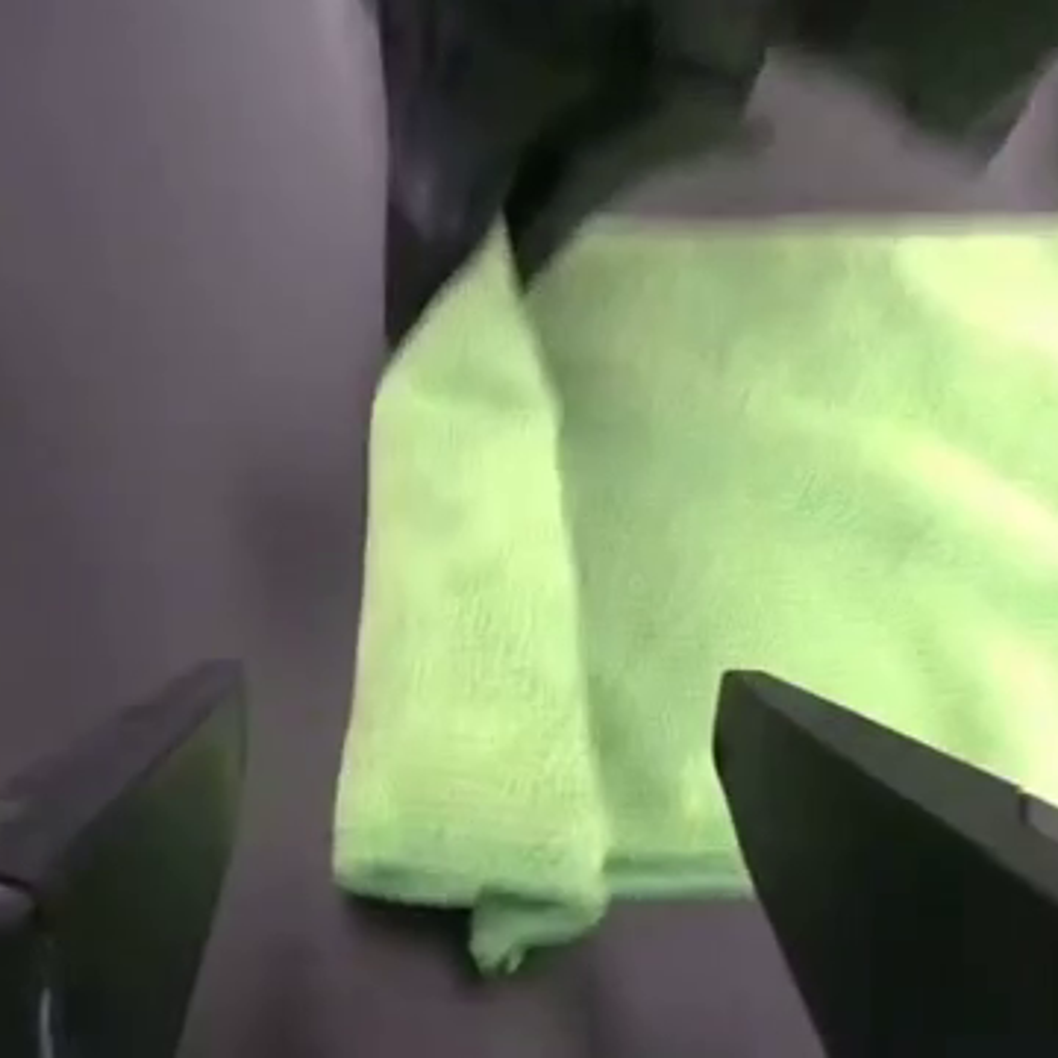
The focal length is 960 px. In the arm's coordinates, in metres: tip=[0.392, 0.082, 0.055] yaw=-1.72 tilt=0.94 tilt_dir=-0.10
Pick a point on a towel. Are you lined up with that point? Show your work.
Towel: at (471, 853)
Spot straight below the gripper: (488, 827)
Offset right in the picture ≈ -0.004 m
Offset up in the picture ≈ -0.004 m
Picture right, in the arm's axes = (cos(yaw), sin(yaw)) = (cos(-1.72), sin(-1.72)) = (-0.149, -0.989)
Picture up, in the arm's axes = (-sin(yaw), cos(yaw)) = (0.989, -0.149)
Move = offset right · picture right + offset up · picture up = -0.004 · (-0.149, -0.989) + (-0.004) · (0.989, -0.149) = (-0.003, 0.005) m
New position = tip + move = (0.392, 0.082) + (-0.003, 0.005) = (0.389, 0.087) m
Distance to move = √((-0.003)² + 0.005²) = 0.006 m
Lined up (within 0.02 m)? 0.006 < 0.02, so yes
